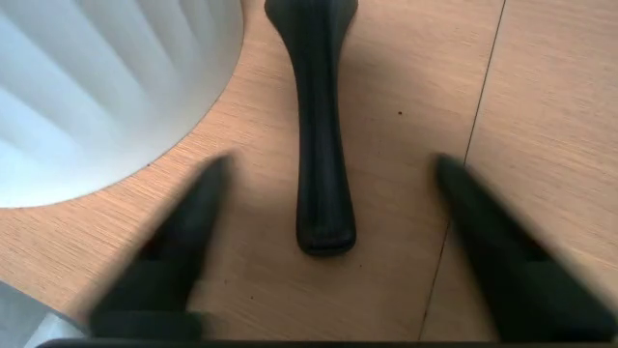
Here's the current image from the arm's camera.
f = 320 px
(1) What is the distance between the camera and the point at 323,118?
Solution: approx. 13.2 cm
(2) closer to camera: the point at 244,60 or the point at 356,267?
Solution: the point at 356,267
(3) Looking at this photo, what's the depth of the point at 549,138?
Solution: approx. 14.1 cm
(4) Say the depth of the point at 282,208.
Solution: approx. 13.4 cm
